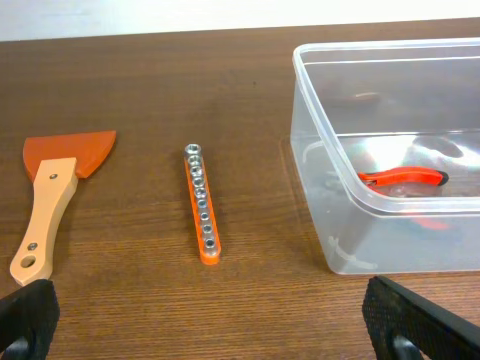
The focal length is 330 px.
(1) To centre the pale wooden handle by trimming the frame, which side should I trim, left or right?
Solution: Right.
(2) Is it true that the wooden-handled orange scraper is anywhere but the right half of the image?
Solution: Yes.
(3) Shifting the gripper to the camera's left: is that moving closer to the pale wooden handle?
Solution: Yes.
